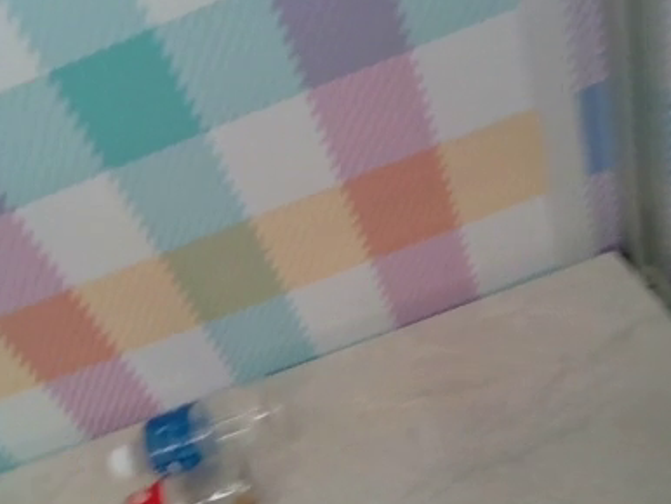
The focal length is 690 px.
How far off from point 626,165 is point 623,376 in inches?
7.56

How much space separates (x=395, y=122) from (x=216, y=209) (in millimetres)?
169

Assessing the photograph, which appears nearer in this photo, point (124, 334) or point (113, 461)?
point (113, 461)

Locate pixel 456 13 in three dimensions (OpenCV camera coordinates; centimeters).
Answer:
(9.3, -18.3, 54.0)

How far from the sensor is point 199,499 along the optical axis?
0.530 meters

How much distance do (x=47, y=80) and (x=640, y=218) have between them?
52.0cm

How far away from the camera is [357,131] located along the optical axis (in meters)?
0.578

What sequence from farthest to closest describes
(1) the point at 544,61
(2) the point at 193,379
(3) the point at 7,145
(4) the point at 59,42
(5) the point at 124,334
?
(2) the point at 193,379
(5) the point at 124,334
(1) the point at 544,61
(3) the point at 7,145
(4) the point at 59,42

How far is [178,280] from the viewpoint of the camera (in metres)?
0.627

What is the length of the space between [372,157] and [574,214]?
212 millimetres

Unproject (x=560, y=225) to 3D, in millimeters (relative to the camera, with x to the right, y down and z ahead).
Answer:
(217, -25, 662)

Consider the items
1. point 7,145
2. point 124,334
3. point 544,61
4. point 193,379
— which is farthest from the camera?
point 193,379

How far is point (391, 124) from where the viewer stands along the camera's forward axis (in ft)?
1.903

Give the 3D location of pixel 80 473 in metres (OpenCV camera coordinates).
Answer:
(-0.254, 0.221, 0.662)

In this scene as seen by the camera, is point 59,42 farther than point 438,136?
No

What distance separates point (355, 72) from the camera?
0.551 metres

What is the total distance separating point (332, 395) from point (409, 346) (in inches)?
3.45

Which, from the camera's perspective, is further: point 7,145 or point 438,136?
point 438,136

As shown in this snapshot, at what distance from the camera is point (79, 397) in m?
0.680

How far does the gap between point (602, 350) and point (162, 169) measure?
0.399 metres

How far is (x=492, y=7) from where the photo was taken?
54.2cm

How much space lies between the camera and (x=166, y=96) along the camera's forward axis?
1.759 ft

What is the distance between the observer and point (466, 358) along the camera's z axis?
2.030ft
